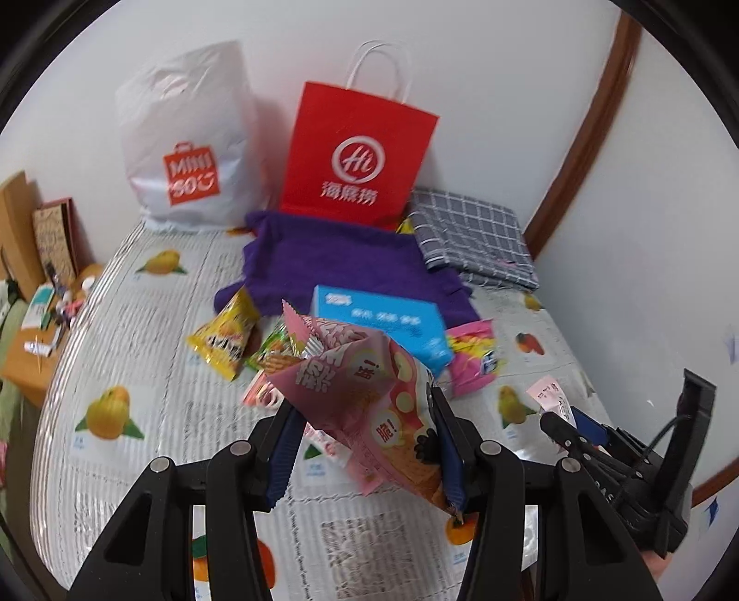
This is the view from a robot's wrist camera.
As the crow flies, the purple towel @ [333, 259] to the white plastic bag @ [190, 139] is 30.1cm.
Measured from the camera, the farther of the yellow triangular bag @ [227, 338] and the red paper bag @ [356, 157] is the red paper bag.
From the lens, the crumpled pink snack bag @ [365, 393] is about 9.3cm away.
